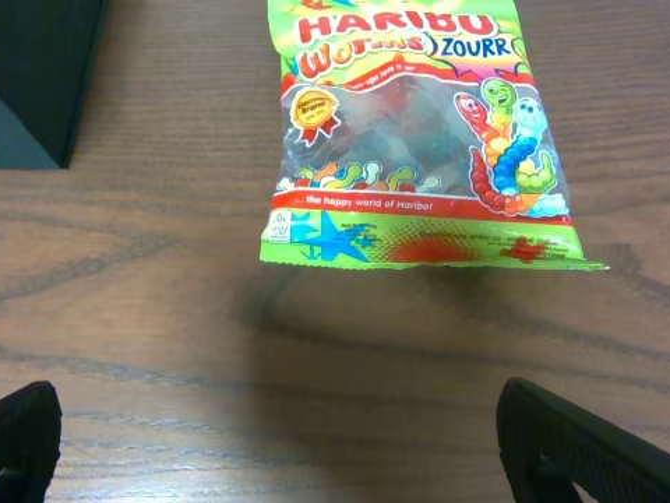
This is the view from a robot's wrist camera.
1. Relative to the gripper, where exactly is the bag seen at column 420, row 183: left/right, above/below, ahead/behind (millimeters)? Roughly is fine.
64 mm right, 16 mm up, 119 mm forward
